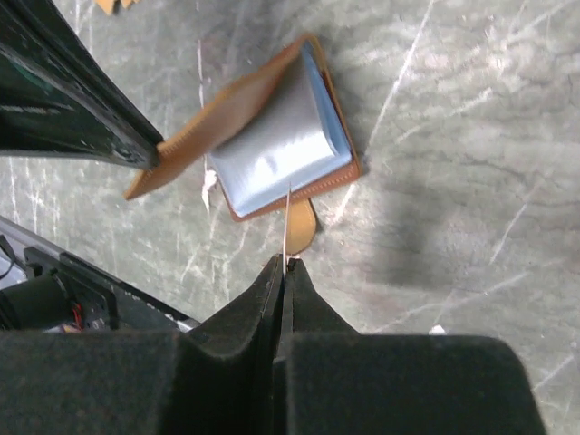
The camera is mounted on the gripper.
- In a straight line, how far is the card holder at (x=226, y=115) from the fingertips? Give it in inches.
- 3.0 in.
